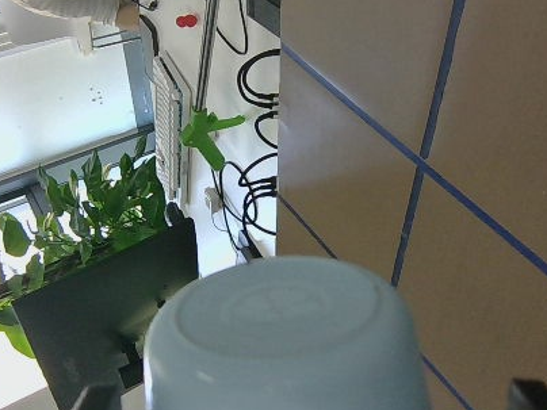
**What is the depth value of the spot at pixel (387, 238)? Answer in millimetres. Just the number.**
678

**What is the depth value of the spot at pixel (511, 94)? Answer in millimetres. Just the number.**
455

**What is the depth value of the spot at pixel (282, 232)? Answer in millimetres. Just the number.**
927

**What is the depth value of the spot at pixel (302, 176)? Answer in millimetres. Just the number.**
798

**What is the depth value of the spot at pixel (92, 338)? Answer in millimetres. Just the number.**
1136

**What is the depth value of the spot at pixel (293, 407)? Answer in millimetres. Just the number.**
115

